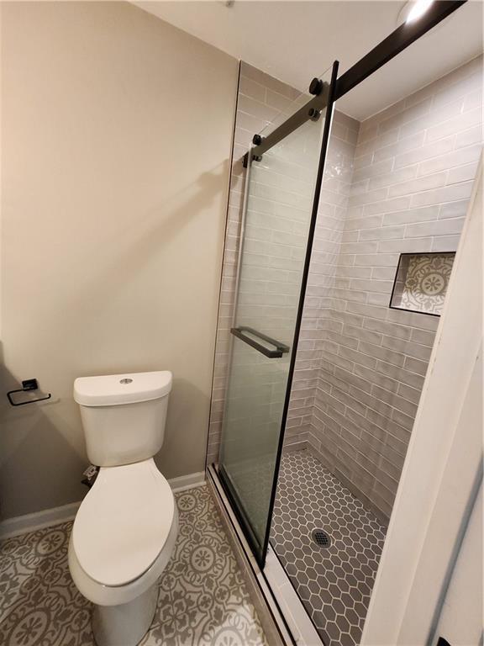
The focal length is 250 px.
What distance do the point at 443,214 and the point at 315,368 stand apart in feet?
4.03

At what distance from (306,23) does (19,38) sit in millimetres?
1154

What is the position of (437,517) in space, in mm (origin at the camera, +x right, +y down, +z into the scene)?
(243, 242, 317)

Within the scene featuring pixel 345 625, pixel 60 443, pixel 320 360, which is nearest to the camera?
pixel 345 625

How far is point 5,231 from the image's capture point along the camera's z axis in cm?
107

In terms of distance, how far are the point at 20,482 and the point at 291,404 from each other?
1.66 meters

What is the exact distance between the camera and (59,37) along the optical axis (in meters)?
1.02

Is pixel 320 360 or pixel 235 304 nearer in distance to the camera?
pixel 235 304

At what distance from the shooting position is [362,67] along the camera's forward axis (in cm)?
75

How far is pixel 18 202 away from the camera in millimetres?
1069

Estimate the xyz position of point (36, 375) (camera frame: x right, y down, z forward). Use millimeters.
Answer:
(-980, 250, 1215)

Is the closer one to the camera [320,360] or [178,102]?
[178,102]

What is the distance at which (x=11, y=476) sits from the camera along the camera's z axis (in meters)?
1.25

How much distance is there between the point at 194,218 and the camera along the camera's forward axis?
137 centimetres

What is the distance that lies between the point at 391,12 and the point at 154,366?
1.91m

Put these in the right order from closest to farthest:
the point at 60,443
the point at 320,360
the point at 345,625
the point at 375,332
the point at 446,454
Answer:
the point at 446,454 < the point at 345,625 < the point at 60,443 < the point at 375,332 < the point at 320,360

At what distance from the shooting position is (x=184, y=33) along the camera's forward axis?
1193 millimetres

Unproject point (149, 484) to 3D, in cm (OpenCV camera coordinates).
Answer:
(-42, 73, 115)

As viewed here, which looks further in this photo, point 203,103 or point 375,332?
point 375,332

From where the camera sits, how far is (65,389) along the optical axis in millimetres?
1275

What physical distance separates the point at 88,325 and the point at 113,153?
82 cm

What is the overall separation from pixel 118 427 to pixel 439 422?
4.19 feet

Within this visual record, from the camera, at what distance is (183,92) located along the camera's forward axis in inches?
49.0
